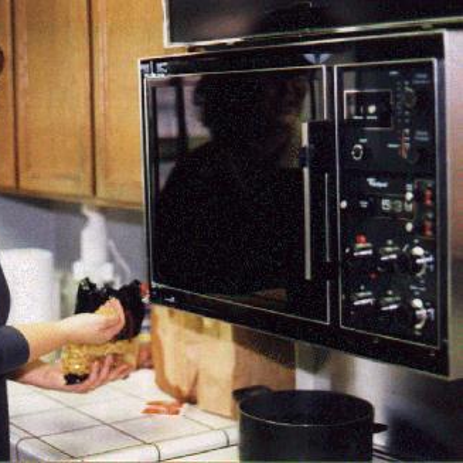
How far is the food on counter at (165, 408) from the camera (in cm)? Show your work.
Edge pixels: (144, 407), (183, 408)
Real size ≈ 8.5 cm
Apparent size = √((183 − 144)² + (408 − 407)²) = 39 px
Focal length ≈ 1050 px
Distance from the camera = focal length × real size ÷ apparent size = 1050 × 8.5 ÷ 39 = 228.8 cm
